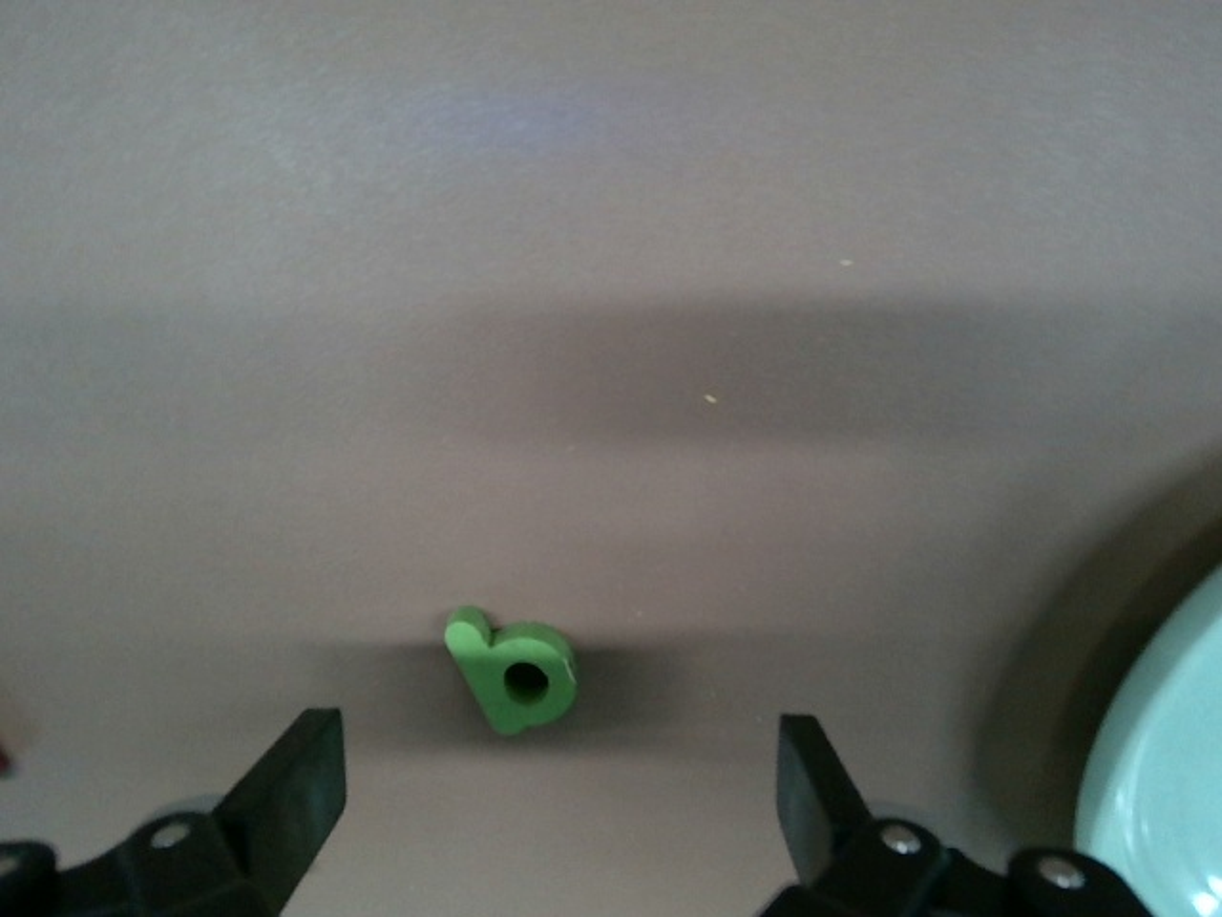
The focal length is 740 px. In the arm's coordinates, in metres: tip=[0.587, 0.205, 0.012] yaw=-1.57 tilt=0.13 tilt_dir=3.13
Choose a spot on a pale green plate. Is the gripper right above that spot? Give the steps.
Pale green plate: pixel (1152, 788)
Where the gripper would land: (569, 701)
Gap right in the image ≈ 0.142 m
Gap up in the image ≈ -0.024 m
Image right, in the arm's axes = (cos(yaw), sin(yaw)) = (cos(-1.57), sin(-1.57)) = (0.001, -1.000)
Image up, in the arm's axes = (-sin(yaw), cos(yaw)) = (1.000, 0.001)
Move = gap right * image right + gap up * image up = 0.142 * (0.001, -1.000) + (-0.024) * (1.000, 0.001) = (-0.024, -0.142) m
New position = tip + move = (0.587, 0.205) + (-0.024, -0.142) = (0.563, 0.063) m
Distance to move = sqrt((-0.024)^2 + (-0.142)^2) = 0.144 m
Lined up (within 0.02 m)? 0.144 >= 0.02, so no
